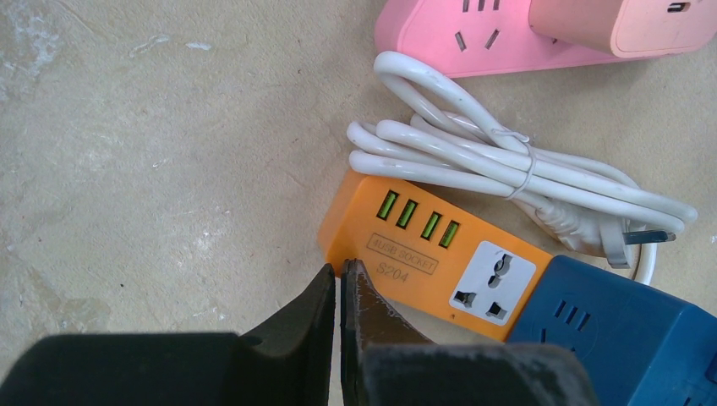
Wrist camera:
Input: If the image were flipped horizontally, which would be further left, the blue socket block at (638, 334) or the orange power strip at (449, 266)?
[A] the blue socket block [B] the orange power strip
Output: A
Input: Pulling a string tight with the blue socket block at (638, 334) as the anchor and the orange power strip at (449, 266) as the far end, which way does it stretch in the image, left or right?
[A] right [B] left
Output: B
